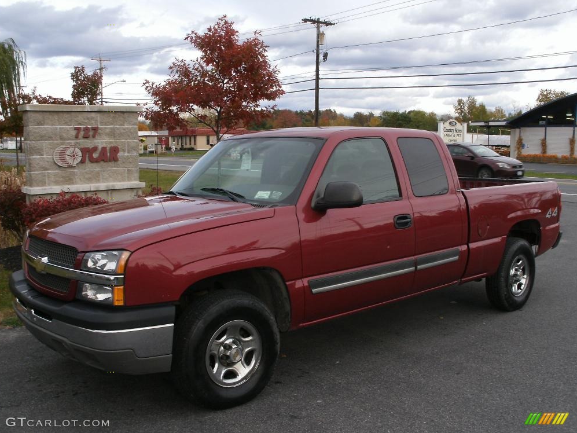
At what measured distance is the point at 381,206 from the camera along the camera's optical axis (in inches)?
183

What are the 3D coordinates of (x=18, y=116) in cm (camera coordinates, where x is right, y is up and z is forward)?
(-1240, 462, 2627)

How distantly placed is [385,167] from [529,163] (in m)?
45.9

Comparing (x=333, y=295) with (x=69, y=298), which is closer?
(x=69, y=298)

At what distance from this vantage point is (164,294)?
345 cm

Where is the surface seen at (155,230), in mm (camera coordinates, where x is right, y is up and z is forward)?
(-831, -85, 3566)

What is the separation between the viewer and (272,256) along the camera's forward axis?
391 centimetres

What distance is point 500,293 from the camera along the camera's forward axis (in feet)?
19.3

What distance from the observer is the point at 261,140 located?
493cm

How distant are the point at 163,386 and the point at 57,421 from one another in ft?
2.59

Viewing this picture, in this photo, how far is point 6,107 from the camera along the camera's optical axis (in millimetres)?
18128

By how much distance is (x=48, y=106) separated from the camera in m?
8.28

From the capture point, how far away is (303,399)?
3.96m

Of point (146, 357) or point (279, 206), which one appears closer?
point (146, 357)

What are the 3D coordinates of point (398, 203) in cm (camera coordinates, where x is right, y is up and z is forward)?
(92, 11, 479)

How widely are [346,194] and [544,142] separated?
4992 cm

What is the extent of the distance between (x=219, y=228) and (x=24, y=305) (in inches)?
58.1

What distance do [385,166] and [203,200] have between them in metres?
1.60

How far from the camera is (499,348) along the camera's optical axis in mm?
4967

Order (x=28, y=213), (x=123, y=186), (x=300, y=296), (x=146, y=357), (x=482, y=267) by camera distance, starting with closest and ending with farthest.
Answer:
(x=146, y=357) → (x=300, y=296) → (x=482, y=267) → (x=28, y=213) → (x=123, y=186)

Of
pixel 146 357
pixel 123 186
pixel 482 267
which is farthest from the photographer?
pixel 123 186

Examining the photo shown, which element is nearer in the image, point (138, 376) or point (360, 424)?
point (360, 424)

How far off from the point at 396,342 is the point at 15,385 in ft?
10.3
